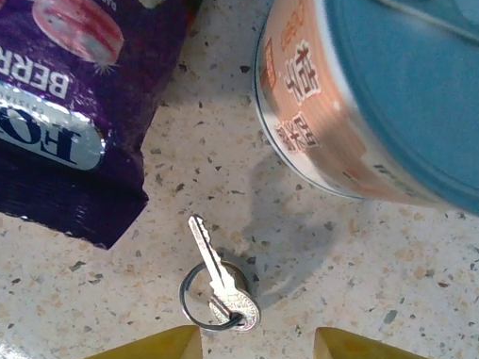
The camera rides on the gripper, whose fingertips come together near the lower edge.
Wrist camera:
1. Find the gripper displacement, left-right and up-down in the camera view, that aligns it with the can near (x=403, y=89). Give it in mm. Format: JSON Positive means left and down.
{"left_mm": -21, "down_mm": -65}
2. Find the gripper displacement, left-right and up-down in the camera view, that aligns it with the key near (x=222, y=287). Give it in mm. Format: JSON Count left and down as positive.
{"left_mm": 10, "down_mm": -3}
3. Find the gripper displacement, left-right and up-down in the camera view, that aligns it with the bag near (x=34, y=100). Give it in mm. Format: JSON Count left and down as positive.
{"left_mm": 47, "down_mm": -59}
